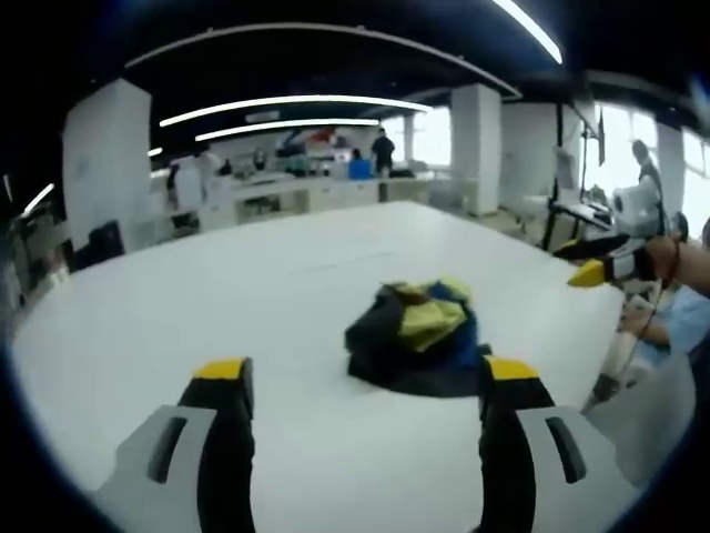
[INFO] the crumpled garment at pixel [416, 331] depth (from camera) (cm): 28.0
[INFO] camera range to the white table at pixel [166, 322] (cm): 34.8
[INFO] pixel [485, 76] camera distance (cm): 276.1
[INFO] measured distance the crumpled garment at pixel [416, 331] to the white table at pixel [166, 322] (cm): 47.9
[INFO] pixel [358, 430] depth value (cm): 20.7
